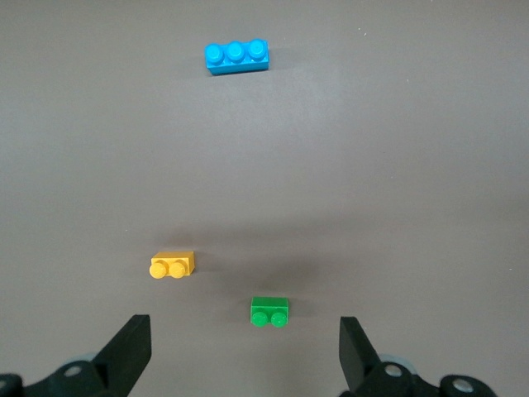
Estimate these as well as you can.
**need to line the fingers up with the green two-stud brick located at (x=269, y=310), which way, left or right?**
Right, no doubt.

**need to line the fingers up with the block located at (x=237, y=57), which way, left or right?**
Left, no doubt.

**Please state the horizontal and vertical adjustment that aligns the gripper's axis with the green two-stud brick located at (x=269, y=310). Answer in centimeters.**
Shift 1.3 centimeters to the right and 15.1 centimeters down.

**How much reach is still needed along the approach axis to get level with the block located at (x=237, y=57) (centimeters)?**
That'd be 32.7 centimeters.

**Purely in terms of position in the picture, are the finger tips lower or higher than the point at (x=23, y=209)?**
The finger tips are lower in the picture.

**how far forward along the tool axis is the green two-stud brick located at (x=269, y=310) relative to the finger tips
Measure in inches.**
14.1 inches.

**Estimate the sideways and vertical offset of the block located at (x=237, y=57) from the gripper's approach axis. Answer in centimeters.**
To center the block located at (x=237, y=57) on the tool axis, the gripper moves 3.4 centimeters to the left and 24.7 centimeters up.

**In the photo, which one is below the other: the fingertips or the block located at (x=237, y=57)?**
In the photo, the fingertips are below the block located at (x=237, y=57).

